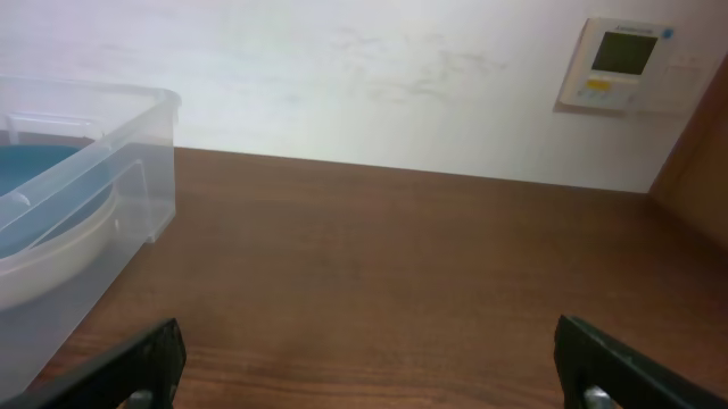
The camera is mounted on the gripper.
Input: Could you say whether the blue bowl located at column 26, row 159 or the container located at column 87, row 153 is closer to the end effector tips?
Output: container
